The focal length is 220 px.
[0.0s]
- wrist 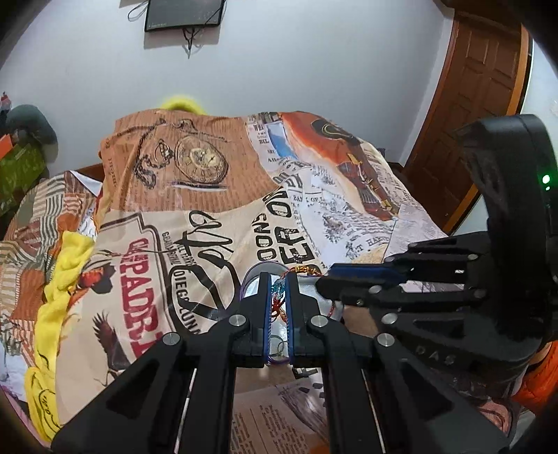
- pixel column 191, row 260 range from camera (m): 0.240
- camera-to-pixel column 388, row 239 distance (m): 0.276
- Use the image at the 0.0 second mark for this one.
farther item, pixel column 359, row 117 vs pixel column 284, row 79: pixel column 359, row 117
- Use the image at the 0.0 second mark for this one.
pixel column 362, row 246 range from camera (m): 0.265
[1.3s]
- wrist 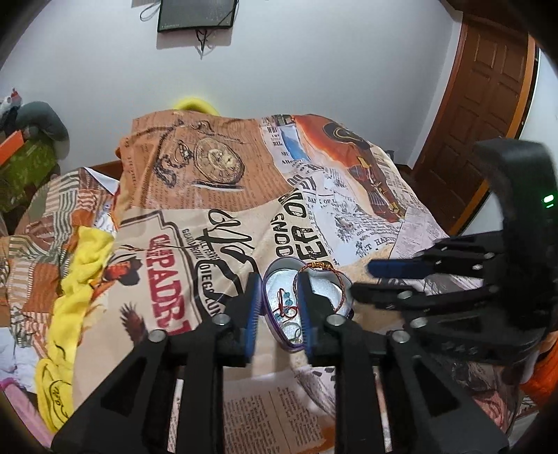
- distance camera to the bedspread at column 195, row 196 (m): 0.389
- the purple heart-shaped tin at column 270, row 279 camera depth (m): 0.228
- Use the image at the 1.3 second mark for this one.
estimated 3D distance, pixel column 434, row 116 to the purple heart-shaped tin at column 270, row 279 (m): 2.226
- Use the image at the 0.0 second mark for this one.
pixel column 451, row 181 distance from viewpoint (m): 1.380
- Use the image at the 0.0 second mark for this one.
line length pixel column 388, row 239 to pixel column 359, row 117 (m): 1.536
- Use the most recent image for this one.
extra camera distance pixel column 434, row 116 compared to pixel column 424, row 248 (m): 1.157
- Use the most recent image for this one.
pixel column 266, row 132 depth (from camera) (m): 0.641
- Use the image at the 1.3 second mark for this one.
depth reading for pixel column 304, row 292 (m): 0.097
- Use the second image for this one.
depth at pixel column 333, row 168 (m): 0.470
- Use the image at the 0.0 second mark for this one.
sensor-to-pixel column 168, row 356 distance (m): 0.054
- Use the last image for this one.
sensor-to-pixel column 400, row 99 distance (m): 1.356
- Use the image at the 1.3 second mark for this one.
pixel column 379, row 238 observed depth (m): 0.290
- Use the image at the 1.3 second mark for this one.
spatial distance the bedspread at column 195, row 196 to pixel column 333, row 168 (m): 0.307
